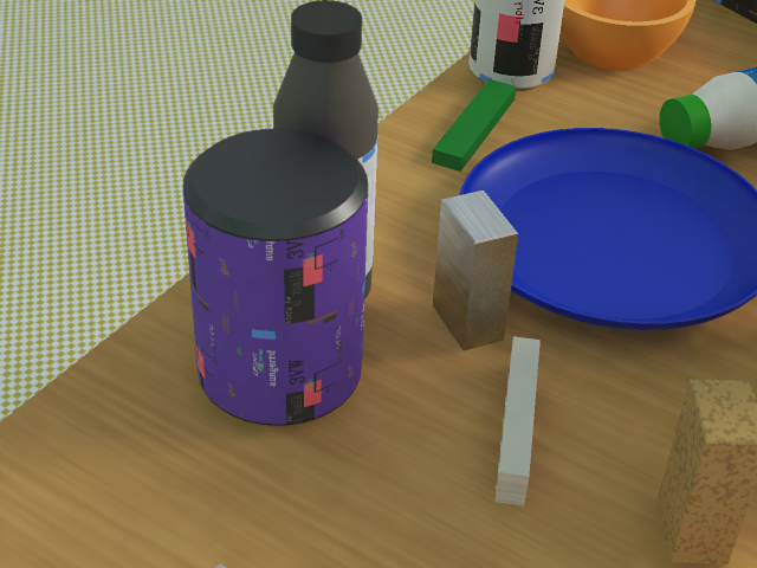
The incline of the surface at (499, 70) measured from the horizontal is 90°.
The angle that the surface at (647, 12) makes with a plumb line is 30°.
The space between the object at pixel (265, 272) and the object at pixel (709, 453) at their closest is 13.8 cm.
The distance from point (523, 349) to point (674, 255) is 12.4 cm.
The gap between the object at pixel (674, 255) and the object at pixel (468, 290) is 0.5 cm.
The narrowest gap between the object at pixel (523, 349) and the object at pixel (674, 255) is 2.3 cm.
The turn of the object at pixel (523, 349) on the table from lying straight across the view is 81°.
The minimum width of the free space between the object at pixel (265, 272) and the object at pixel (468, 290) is 4.7 cm.
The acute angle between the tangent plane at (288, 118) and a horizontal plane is 71°.
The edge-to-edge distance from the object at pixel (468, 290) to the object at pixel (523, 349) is 1.6 cm.
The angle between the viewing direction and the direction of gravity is 50°.
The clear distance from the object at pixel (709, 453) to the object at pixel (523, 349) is 5.4 cm.
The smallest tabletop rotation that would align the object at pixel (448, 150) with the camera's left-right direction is 65°.
